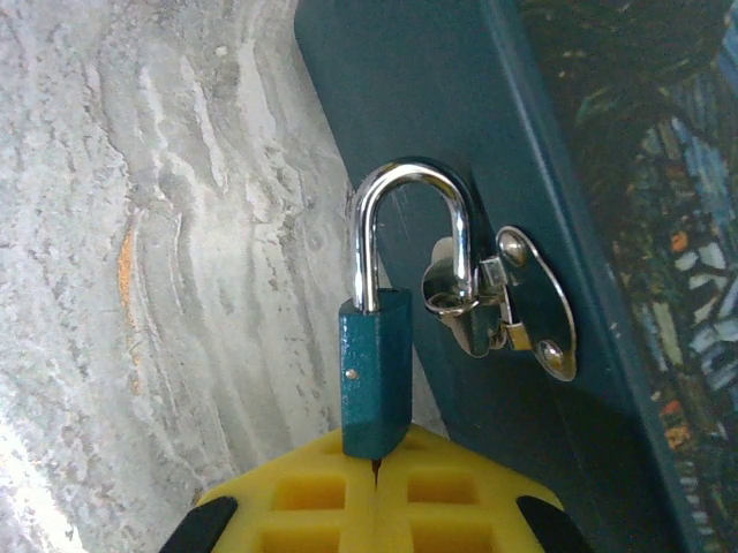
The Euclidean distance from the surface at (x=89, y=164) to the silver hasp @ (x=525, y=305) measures 0.100 m.
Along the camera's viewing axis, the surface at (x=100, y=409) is 0.101 m out.
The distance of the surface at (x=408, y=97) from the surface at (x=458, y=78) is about 0.016 m.
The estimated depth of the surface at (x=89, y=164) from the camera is 0.103 m.
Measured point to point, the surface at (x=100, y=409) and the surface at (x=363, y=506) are 0.072 m apart.
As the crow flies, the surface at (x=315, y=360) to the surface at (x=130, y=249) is 0.052 m.
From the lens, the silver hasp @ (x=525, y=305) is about 0.065 m away.
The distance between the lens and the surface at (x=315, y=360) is 0.117 m.
